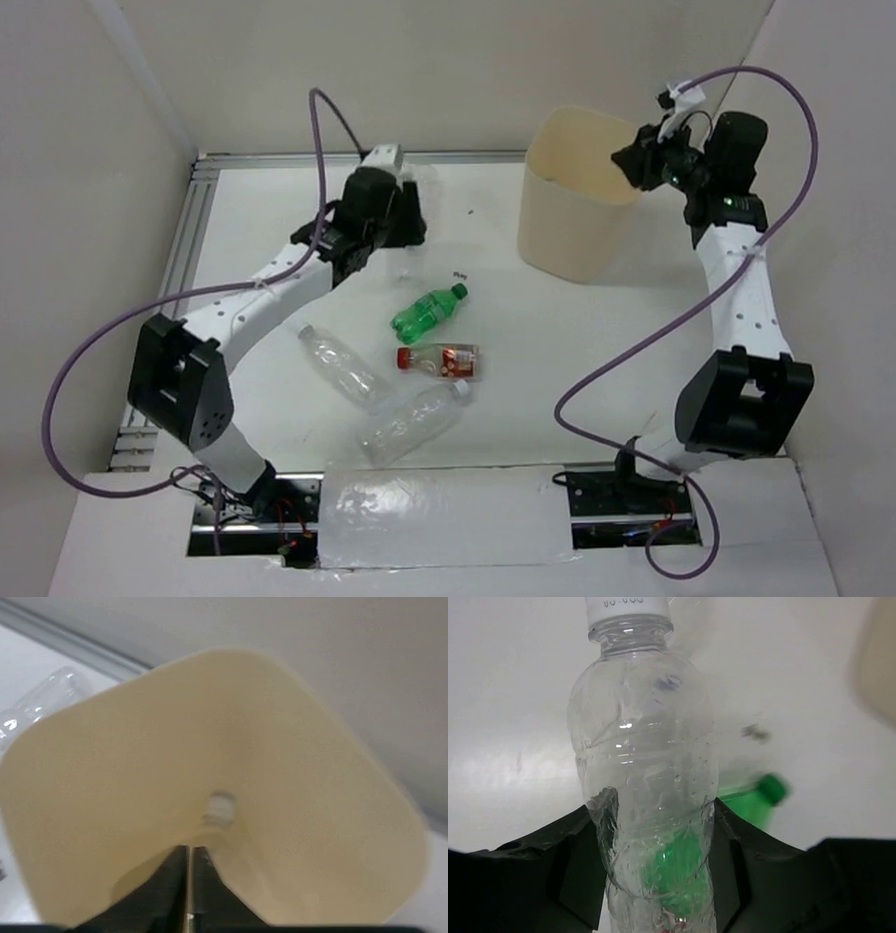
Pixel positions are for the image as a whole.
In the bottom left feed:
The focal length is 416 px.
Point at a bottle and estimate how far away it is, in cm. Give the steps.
Location: (219, 808)
Opposite edges: (207, 811), (235, 811)
Size in pixels = 235 − 207 = 28 px
Physical size ≈ 2.8 cm
Distance = focal length × physical size / size in pixels = 416 × 2.8 / 28 = 41.6 cm
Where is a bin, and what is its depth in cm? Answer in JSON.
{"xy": [91, 795], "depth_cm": 31.0}
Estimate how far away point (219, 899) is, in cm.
9.4
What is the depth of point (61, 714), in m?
0.253
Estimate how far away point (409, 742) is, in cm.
48.2
